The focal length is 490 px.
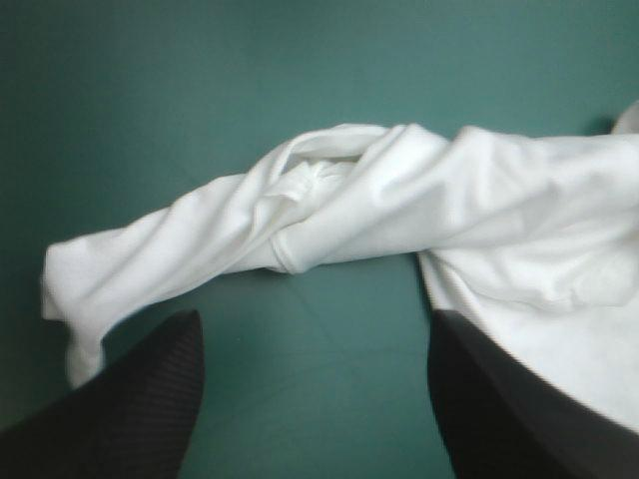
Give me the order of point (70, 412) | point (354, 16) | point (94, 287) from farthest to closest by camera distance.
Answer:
1. point (354, 16)
2. point (94, 287)
3. point (70, 412)

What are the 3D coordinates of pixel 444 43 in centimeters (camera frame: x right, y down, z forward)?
(7.6, -10.1, 29.1)

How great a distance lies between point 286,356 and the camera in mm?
239

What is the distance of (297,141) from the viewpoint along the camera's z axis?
222 mm

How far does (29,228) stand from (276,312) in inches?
4.51

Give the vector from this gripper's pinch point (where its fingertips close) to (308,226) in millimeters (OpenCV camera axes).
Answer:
(-5, -27, 93)

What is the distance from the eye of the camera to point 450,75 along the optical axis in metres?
0.29

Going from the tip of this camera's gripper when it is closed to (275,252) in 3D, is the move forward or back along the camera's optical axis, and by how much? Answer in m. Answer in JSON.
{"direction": "forward", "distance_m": 0.098}

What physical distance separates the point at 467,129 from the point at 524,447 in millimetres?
194

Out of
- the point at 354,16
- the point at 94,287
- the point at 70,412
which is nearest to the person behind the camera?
the point at 70,412

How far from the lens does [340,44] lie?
0.27 m

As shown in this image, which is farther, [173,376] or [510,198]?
[510,198]

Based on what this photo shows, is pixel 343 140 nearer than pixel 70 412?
No

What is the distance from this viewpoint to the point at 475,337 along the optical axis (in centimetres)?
10.0

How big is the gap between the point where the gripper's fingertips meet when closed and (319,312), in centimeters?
12.8

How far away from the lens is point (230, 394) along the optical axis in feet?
0.75

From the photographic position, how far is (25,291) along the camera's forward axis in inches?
8.26

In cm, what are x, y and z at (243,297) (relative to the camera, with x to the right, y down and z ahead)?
(-3.5, 4.0, 23.6)

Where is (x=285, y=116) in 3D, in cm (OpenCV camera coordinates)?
(-1.6, -5.1, 25.5)

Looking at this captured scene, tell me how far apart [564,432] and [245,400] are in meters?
0.18

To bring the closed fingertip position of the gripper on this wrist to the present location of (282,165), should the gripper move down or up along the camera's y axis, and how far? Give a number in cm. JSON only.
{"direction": "up", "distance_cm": 5.4}

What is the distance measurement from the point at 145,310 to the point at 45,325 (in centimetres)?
4.0

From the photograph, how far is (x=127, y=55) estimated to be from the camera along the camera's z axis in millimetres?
235

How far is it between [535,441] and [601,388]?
25.8 centimetres

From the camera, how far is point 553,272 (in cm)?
27.9

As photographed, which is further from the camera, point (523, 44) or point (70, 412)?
point (523, 44)

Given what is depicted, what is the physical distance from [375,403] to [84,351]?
13.8cm
